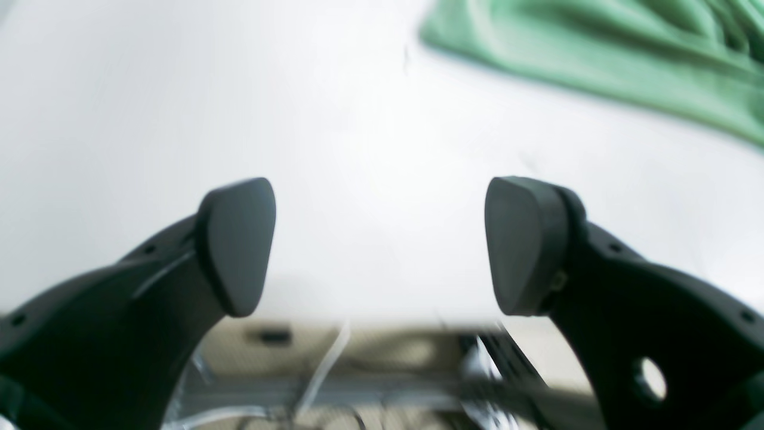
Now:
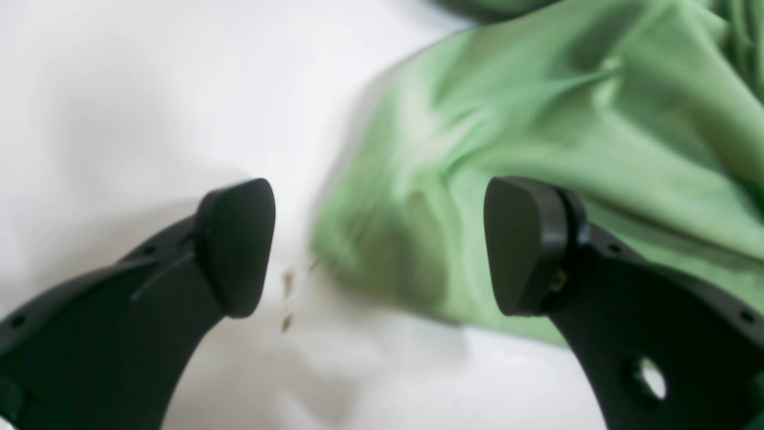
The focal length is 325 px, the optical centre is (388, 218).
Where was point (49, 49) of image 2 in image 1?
out of view
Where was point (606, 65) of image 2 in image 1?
out of view
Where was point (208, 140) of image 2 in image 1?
out of view
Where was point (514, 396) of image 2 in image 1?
[543, 101]
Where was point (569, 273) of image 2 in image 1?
on the gripper
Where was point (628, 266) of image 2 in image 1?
on the gripper
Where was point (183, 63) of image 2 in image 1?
out of view
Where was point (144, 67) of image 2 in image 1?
out of view
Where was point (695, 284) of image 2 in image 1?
on the gripper
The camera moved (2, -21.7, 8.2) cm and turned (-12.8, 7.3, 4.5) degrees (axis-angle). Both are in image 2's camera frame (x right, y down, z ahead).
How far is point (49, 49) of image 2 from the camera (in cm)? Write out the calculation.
In image 1: out of view, so can't triangulate
Estimated depth ≈ 15.1 cm
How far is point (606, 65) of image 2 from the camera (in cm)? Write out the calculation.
In image 1: out of view, so can't triangulate
Estimated depth ≈ 15.1 cm
